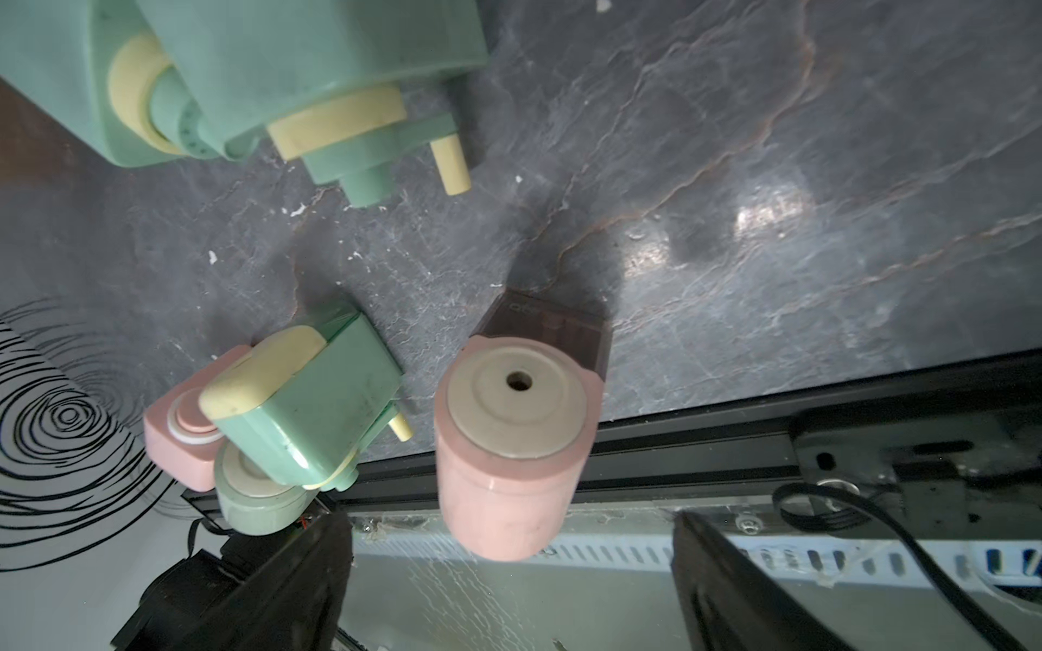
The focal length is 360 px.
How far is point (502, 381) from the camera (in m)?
0.121
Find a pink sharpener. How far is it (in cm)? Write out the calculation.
Location: (519, 396)
Endpoints: (435, 404), (589, 452)
Span in the image = √((589 - 435)² + (452 - 404)²) = 161 px
True span ≈ 5.1 cm
Depth = focal length × true span / span in the image = 360 × 5.1 / 161 = 11.4 cm
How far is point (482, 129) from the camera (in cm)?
14.4
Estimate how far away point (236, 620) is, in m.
0.061
